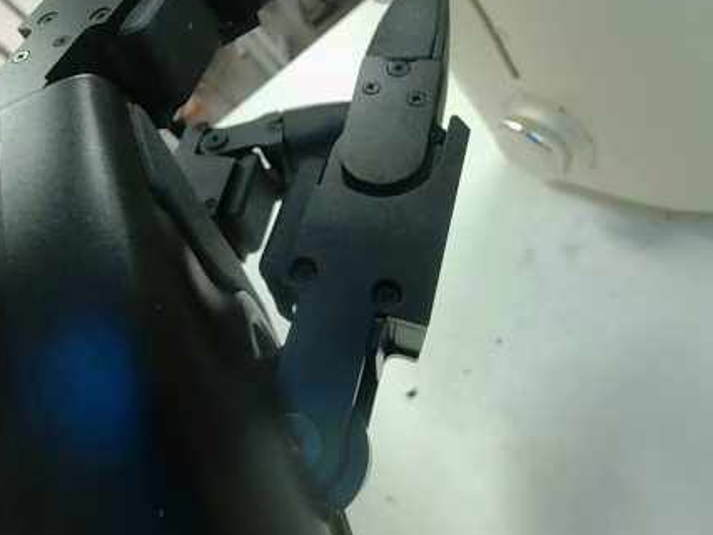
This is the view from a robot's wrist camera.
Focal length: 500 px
**Along the viewing direction, how far away is pixel (553, 482) (millimetres)? Digits only.**
165

**If you stretched a string from the small round knob at (543, 129) straight to pixel (419, 377), how long would it be (millimetres)? Digits only.**
107

**How far off is the small round knob at (543, 129) from whoever took this picture (millimetres)? Digits only.**
177

**So how far away from us is pixel (630, 129) in this picture (millimetres)? Digits only.**
162

**Can you tell me whether pixel (493, 106) or pixel (585, 91) is closer to the camera?**
pixel (585, 91)

**Which sits in front relative to the camera, pixel (418, 475) or pixel (705, 532)?**
pixel (705, 532)

**What is the true 3D distance from pixel (553, 482) to pixel (493, 106) (millimetres)? Digits only.**
132

